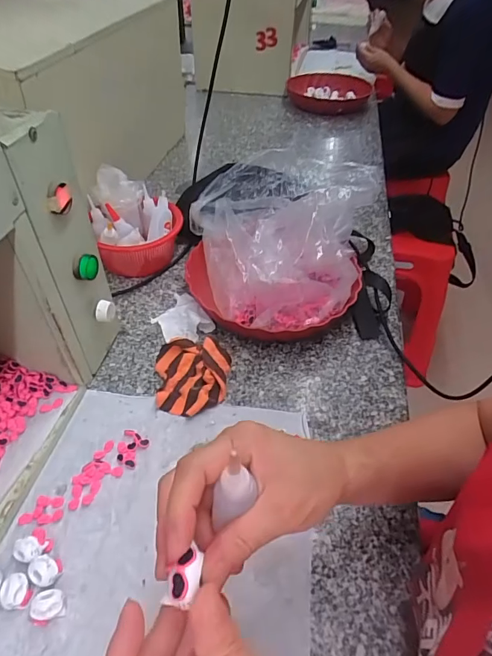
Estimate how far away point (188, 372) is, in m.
0.502
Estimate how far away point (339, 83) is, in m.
1.171
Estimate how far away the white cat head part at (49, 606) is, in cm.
34.7
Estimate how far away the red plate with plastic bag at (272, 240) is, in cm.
63.6
